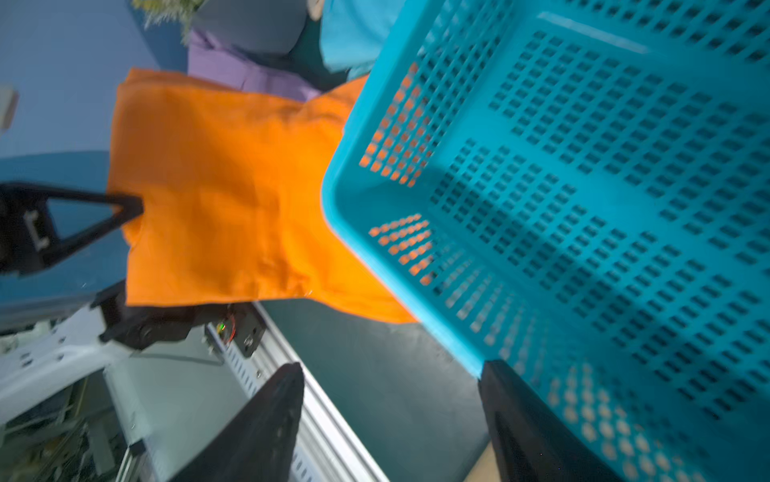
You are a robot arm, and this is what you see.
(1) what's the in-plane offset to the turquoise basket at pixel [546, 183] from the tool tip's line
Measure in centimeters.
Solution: Right: 12.6 centimeters; up: 2.5 centimeters.
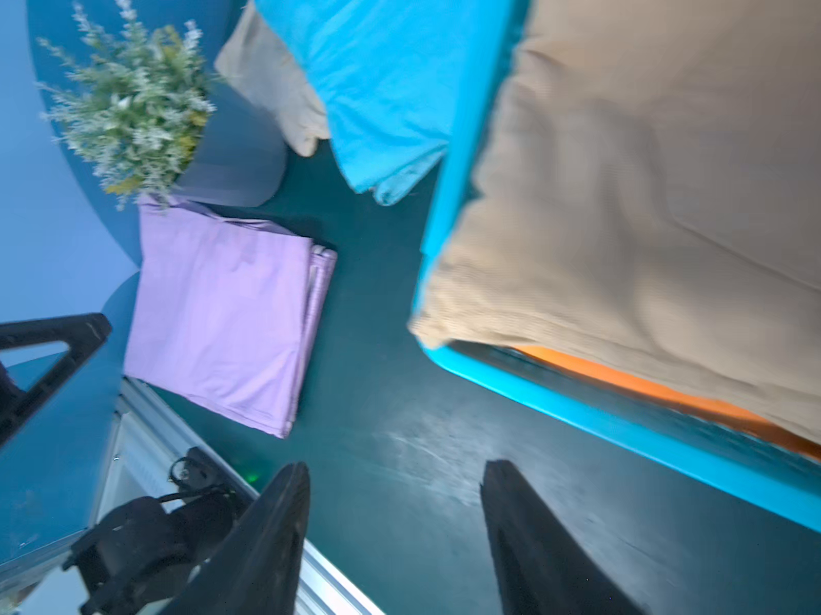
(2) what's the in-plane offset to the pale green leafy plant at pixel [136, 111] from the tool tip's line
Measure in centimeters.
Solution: Left: 22.0 centimeters; up: 9.1 centimeters.
